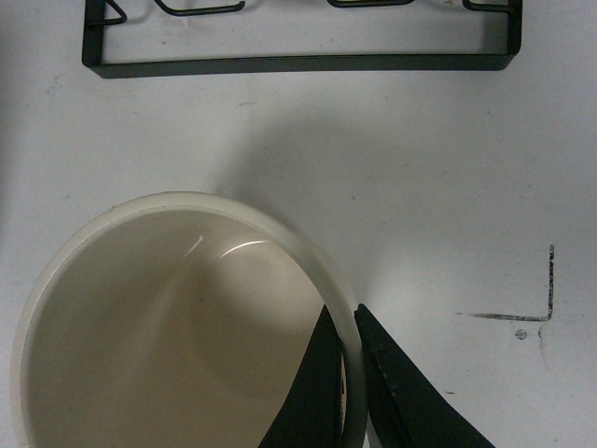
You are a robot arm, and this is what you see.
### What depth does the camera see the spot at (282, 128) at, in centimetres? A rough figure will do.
20cm.

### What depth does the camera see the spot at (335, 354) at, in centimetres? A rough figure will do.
8cm.

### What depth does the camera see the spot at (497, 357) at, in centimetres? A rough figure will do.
17cm.

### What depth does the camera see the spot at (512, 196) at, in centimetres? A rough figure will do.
18cm.

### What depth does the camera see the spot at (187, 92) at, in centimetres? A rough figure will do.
21cm.

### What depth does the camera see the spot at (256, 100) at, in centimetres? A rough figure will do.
20cm.

